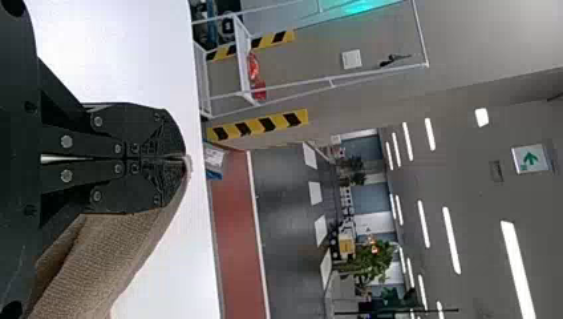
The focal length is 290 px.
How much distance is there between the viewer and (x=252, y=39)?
2.19 meters

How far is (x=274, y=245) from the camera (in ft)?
11.55

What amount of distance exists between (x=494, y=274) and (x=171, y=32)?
16.370 ft

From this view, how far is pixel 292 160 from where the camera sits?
5.32 metres

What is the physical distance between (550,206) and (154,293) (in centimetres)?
337.2

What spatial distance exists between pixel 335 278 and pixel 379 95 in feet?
22.90

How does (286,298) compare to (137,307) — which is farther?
(286,298)

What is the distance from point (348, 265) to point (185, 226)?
27.787 ft

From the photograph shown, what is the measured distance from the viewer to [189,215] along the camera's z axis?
0.46 metres

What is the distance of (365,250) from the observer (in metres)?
8.87

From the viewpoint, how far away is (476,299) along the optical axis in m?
4.77

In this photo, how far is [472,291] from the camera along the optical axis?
4900 mm

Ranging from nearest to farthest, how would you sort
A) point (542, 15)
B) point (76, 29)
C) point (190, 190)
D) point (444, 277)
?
point (76, 29)
point (190, 190)
point (542, 15)
point (444, 277)

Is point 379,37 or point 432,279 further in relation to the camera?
point 432,279

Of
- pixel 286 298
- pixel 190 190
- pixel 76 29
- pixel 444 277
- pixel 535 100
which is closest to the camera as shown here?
pixel 76 29

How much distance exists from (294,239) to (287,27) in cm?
326.7

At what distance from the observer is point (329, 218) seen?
9.21m

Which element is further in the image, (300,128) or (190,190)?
(300,128)

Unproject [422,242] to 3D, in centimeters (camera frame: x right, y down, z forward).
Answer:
(419.0, 250.0, 848.4)

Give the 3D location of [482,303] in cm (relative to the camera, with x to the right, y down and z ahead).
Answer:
(320.0, 231.5, 453.0)

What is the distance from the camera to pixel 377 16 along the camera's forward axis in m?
1.97

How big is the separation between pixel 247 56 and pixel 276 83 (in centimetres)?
28.8

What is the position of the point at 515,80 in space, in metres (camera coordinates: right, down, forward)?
(1.460, -0.486, 1.774)
